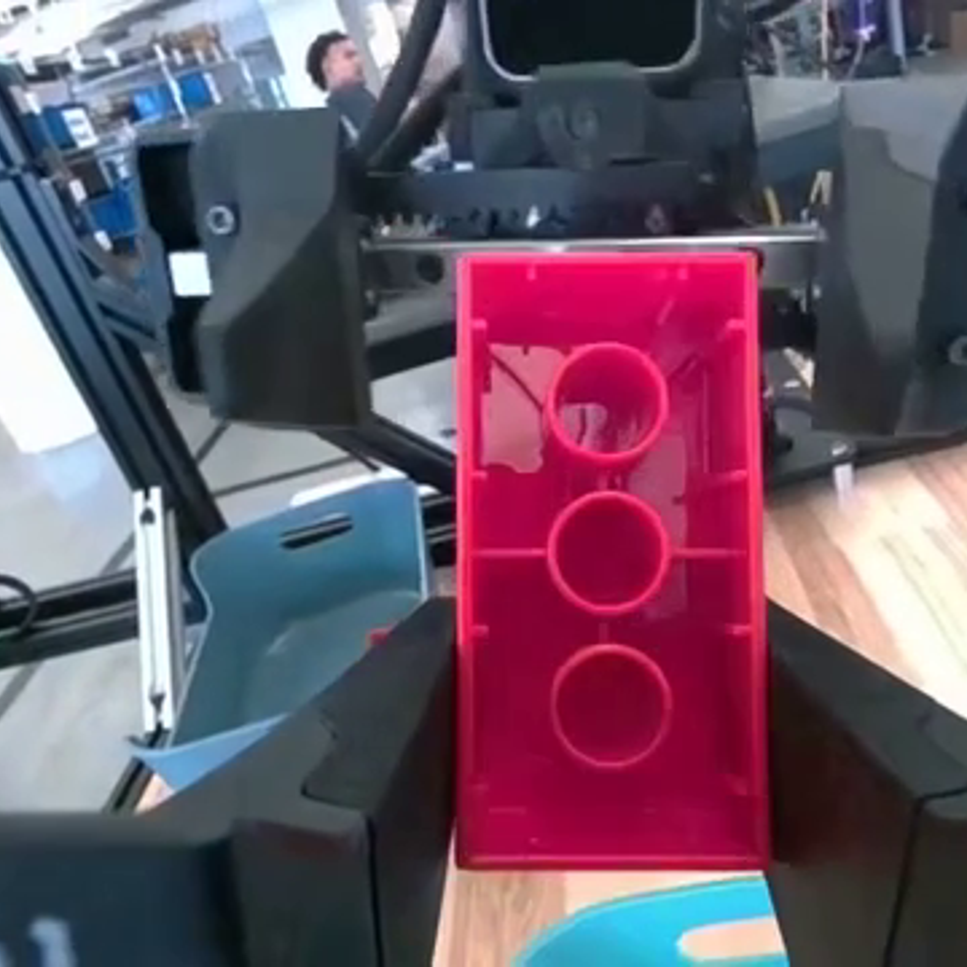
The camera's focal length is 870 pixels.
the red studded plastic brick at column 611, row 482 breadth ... 3.2 centimeters.
